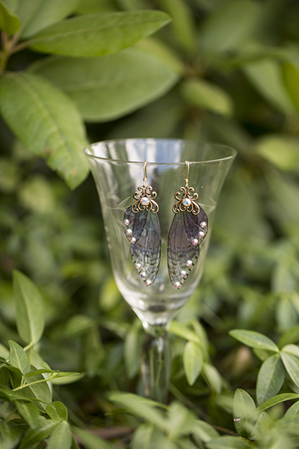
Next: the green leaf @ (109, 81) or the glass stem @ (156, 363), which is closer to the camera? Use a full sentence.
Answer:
Comparing the green leaf @ (109, 81) and the glass stem @ (156, 363), the smaller distance from the camera belongs to the glass stem.
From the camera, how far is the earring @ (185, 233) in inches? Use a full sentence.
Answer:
From where the picture was taken, the earring @ (185, 233) is about 9.7 inches away.
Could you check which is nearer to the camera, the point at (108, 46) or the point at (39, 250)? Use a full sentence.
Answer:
Depth-wise, of the point at (108, 46) and the point at (39, 250), the nearer is the point at (108, 46).
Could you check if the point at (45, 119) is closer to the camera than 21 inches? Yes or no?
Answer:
Yes
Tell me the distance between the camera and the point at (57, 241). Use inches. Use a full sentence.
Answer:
The point at (57, 241) lies at roughly 15.7 inches from the camera.
